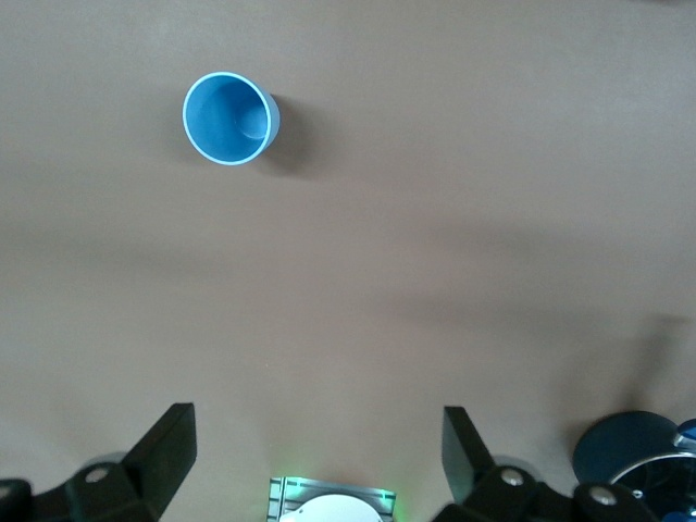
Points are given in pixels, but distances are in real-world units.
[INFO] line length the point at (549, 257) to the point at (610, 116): 6.6 inches
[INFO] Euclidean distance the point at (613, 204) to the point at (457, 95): 8.9 inches
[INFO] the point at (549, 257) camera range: 20.1 inches
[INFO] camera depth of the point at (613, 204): 19.1 inches
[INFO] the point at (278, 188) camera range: 19.4 inches
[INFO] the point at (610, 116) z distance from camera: 17.8 inches
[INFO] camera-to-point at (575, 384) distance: 22.5 inches
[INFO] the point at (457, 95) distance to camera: 17.8 inches
